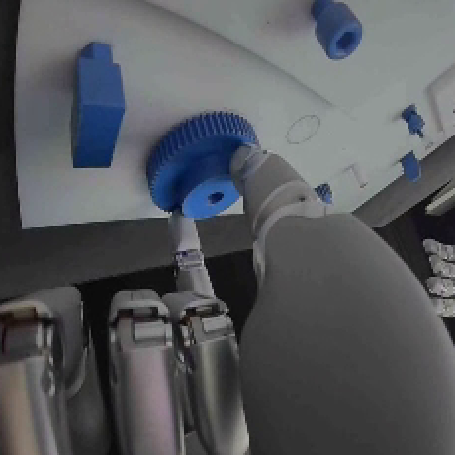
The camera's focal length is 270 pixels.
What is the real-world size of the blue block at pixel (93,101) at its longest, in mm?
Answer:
32 millimeters
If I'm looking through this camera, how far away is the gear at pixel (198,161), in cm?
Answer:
12.1 centimeters
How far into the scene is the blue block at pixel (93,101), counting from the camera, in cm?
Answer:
5.7 centimeters
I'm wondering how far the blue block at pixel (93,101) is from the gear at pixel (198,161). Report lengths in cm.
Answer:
6.6 centimeters
